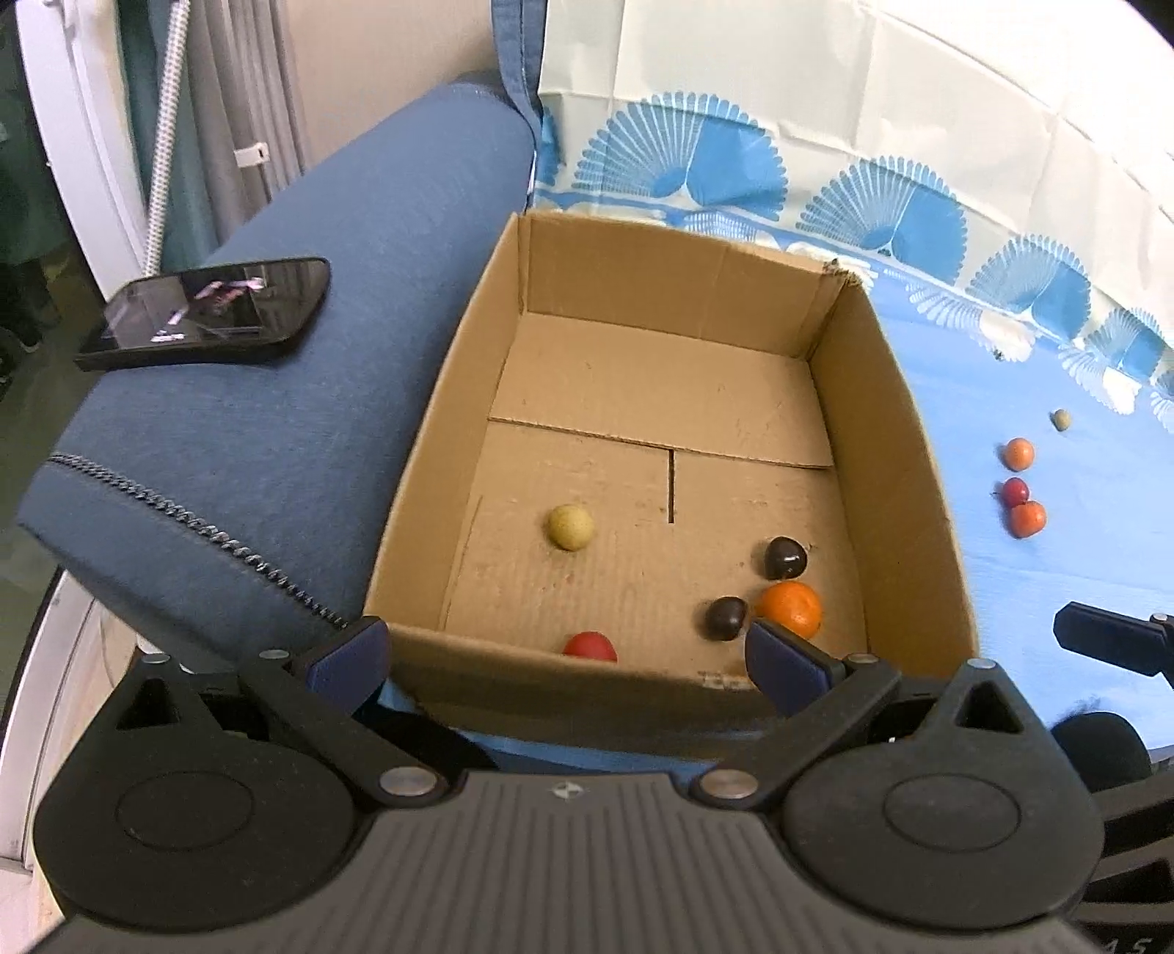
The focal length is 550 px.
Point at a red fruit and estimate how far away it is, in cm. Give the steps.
Position in the image: (593, 643)
Edge pixels: (569, 641), (614, 648)
Apparent size = sqrt((614 - 569)**2 + (648 - 641)**2) = 46 px
Real size ~ 2.5 cm
Depth = focal length * real size / apparent size = 550 * 2.5 / 46 = 29.9 cm
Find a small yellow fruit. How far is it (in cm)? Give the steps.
Position in the image: (569, 525)
Edge pixels: (546, 528), (594, 528)
Apparent size = 594 - 546 = 48 px
Real size ~ 2.9 cm
Depth = focal length * real size / apparent size = 550 * 2.9 / 48 = 33.2 cm
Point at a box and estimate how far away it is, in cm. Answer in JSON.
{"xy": [715, 395], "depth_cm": 42.2}
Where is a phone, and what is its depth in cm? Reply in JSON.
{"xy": [226, 312], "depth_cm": 23.2}
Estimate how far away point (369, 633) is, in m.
0.129
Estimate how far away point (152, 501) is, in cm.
18.3
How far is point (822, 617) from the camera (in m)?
0.316
